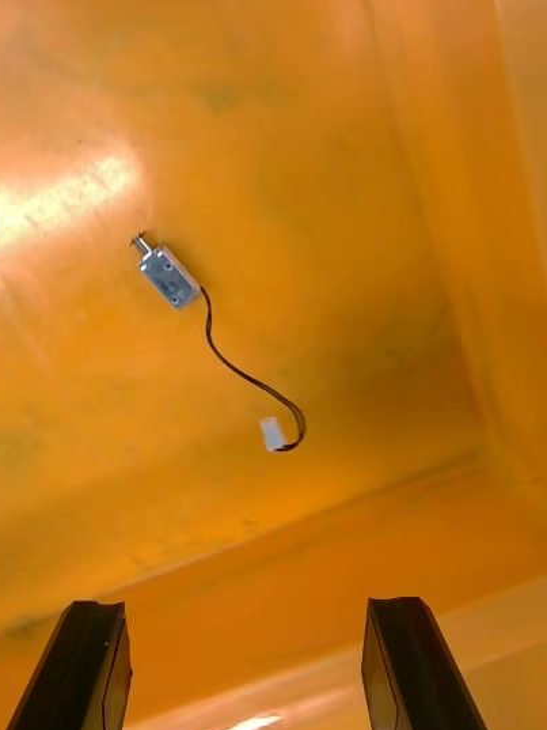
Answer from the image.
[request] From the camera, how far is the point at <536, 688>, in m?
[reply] 0.299
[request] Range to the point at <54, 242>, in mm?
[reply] 183
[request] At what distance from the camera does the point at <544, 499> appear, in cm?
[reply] 19.4
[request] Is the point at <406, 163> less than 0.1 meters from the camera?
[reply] no
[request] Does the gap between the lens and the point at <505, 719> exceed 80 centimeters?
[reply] no
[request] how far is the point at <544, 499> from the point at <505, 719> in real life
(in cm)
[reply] 19.5
